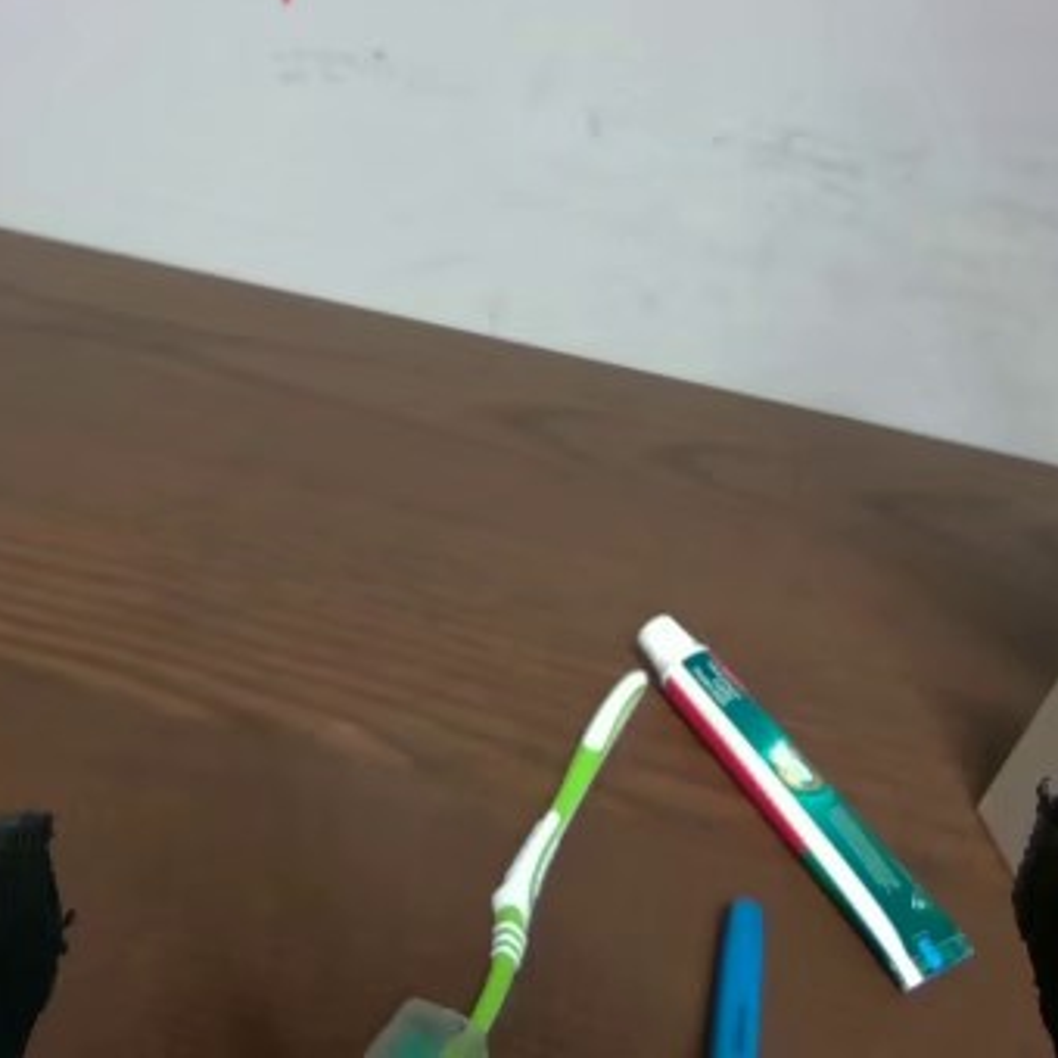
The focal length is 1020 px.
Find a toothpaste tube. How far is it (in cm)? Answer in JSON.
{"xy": [919, 944], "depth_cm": 28.9}
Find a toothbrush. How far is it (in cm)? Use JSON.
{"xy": [518, 897], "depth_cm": 27.7}
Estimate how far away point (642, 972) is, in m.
0.274
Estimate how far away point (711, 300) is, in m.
0.598
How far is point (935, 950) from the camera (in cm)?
29.0
